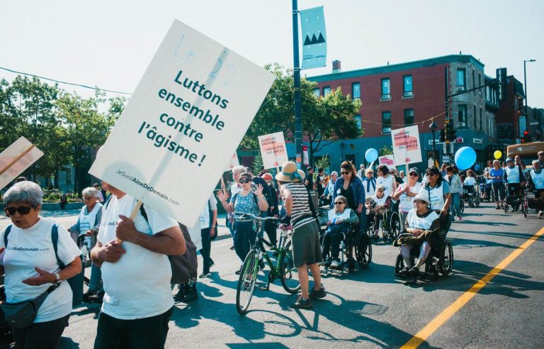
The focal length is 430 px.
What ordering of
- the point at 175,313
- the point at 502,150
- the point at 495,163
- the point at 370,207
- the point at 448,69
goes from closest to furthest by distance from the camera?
1. the point at 175,313
2. the point at 370,207
3. the point at 495,163
4. the point at 448,69
5. the point at 502,150

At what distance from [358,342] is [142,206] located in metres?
2.92

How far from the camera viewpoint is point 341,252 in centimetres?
740

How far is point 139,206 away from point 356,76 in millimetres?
45549

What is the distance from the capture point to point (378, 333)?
4.71 m

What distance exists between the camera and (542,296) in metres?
5.76

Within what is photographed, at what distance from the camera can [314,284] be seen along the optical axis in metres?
6.07

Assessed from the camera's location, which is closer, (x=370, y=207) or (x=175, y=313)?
(x=175, y=313)

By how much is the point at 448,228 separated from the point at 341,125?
31.3 metres

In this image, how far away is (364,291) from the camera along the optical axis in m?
6.42

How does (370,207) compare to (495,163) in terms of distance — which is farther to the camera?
(495,163)

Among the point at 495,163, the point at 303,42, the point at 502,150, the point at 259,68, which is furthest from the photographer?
the point at 502,150

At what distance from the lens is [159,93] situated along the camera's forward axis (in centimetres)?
268

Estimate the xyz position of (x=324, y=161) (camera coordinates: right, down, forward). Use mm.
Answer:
(4314, -1086, 35594)

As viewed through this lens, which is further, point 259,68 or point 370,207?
point 370,207

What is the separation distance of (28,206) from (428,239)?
5563 millimetres

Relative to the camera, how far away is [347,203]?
825cm

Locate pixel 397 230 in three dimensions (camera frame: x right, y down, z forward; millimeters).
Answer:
(3540, 1574, 12164)

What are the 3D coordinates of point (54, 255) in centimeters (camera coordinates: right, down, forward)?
(-159, 59, 314)

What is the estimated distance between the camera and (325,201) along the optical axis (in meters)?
12.5

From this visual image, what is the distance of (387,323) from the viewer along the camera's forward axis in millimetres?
4992

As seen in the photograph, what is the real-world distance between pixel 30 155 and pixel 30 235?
7.58 feet

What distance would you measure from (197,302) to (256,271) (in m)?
1.08
